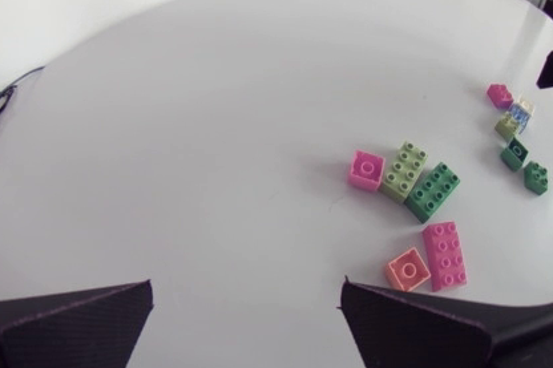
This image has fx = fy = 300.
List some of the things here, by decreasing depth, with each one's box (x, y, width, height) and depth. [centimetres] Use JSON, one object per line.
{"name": "pink toy brick", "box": [348, 151, 36, 40], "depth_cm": 28.4}
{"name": "dark green toy brick", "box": [379, 142, 49, 61], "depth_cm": 26.8}
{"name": "dark green toy brick", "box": [405, 162, 55, 61], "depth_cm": 25.8}
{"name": "pink toy brick", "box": [386, 247, 45, 44], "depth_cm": 23.9}
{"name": "pink toy brick", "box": [423, 222, 44, 69], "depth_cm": 23.0}

